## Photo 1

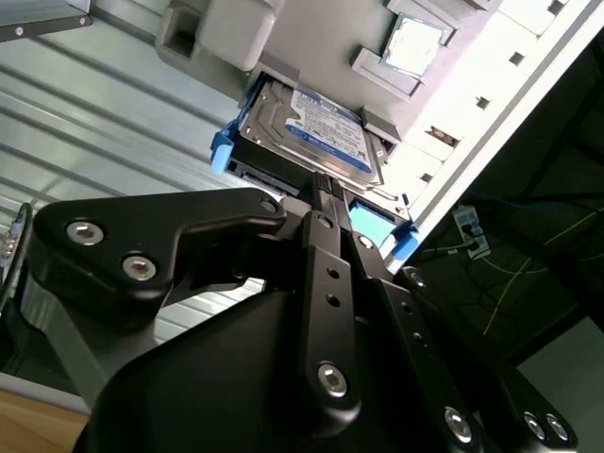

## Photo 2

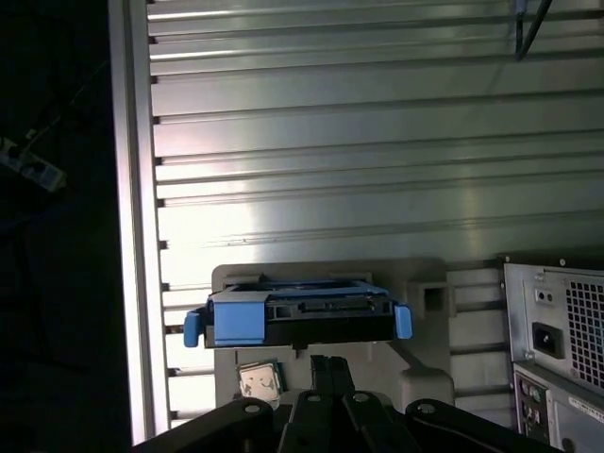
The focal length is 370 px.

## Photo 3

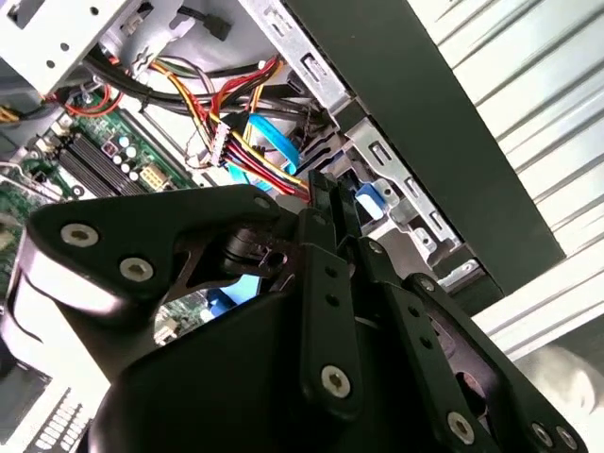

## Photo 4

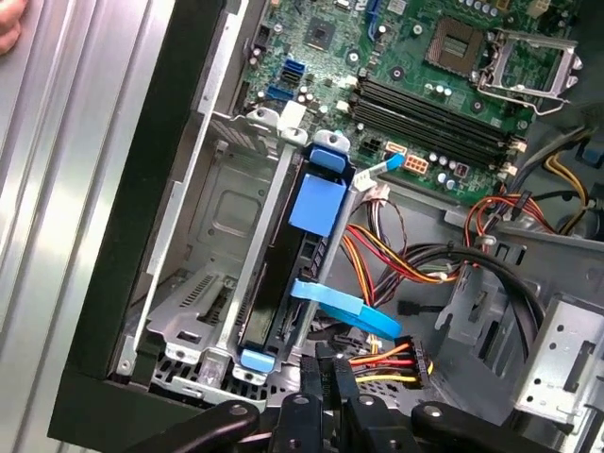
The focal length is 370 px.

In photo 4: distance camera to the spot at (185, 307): 227 millimetres
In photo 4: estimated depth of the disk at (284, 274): 188 millimetres
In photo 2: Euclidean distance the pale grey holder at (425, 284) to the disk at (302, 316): 151 millimetres
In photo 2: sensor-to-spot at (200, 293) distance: 350 millimetres
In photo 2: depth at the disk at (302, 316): 197 millimetres
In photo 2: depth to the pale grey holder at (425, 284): 308 millimetres
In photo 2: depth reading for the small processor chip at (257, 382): 327 millimetres
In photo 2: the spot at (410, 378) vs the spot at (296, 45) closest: The spot at (410, 378)
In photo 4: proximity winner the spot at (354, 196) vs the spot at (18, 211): The spot at (354, 196)
